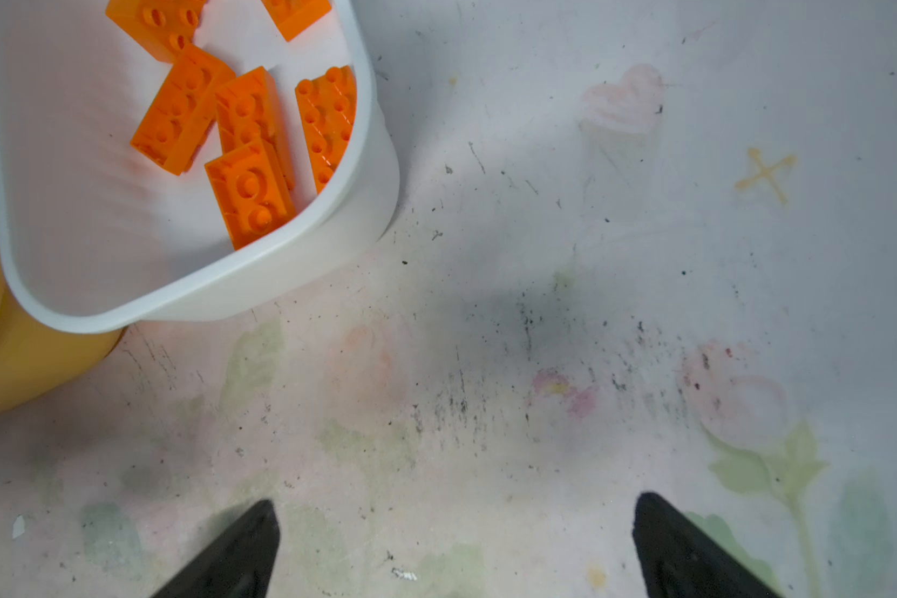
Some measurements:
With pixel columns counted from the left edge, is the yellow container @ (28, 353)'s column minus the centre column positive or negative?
negative
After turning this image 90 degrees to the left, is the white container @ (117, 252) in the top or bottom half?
bottom
